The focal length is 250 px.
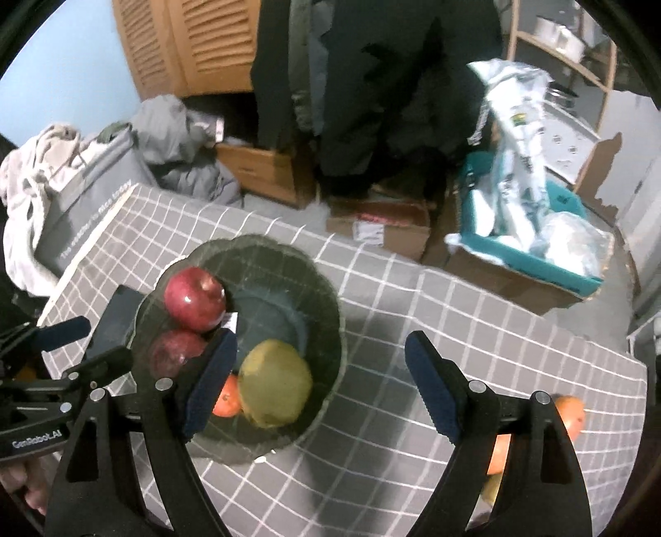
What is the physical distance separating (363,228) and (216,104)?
0.719 m

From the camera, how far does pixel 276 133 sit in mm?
501

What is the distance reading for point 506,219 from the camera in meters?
0.375

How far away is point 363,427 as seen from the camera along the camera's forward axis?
0.193 meters

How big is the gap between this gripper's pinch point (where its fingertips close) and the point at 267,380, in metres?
0.085

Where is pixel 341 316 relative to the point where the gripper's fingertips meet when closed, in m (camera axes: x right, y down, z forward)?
(0.018, 0.006, 0.088)

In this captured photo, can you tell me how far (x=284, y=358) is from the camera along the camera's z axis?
20.0cm

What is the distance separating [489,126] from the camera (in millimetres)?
412

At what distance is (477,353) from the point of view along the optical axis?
231 mm

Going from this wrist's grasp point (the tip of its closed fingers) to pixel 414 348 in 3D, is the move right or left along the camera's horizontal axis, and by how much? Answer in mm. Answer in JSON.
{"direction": "right", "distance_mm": 40}

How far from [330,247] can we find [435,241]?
0.353m

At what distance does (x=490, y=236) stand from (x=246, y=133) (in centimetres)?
85.2

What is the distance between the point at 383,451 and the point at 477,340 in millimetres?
156

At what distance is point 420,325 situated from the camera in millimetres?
243

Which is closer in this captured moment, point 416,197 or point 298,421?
point 298,421

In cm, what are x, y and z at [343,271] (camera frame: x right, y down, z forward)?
(2.7, 0.5, 28.9)

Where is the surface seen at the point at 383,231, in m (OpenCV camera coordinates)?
(0.158, -0.090, 0.617)

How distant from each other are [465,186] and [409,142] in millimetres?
148

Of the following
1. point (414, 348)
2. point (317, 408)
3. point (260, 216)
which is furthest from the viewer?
point (260, 216)

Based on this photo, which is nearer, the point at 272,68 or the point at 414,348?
the point at 414,348

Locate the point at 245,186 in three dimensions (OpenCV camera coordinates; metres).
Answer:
(-0.272, -0.295, 0.875)

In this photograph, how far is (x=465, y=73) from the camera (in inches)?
11.02

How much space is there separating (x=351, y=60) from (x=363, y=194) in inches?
18.82

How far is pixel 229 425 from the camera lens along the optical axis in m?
0.219

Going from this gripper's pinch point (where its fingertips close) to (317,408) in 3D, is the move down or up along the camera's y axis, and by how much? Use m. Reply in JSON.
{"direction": "down", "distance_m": 0.075}

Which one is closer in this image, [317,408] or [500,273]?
[317,408]

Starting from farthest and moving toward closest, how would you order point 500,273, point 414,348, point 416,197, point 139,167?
point 416,197
point 139,167
point 500,273
point 414,348
